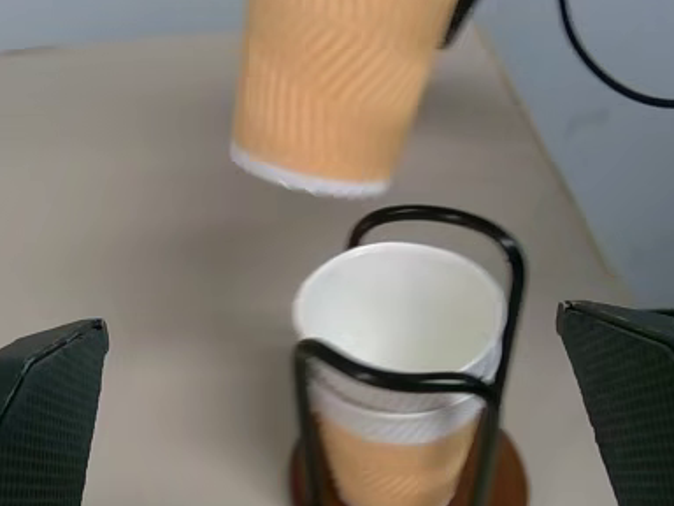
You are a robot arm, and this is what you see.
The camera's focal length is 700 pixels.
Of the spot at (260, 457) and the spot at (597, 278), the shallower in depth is the spot at (260, 457).
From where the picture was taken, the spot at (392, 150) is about 23 centimeters away.
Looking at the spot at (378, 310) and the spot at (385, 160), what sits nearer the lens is the spot at (385, 160).
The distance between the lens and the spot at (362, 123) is 22 centimeters.
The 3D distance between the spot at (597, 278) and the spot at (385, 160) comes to 22 centimeters.
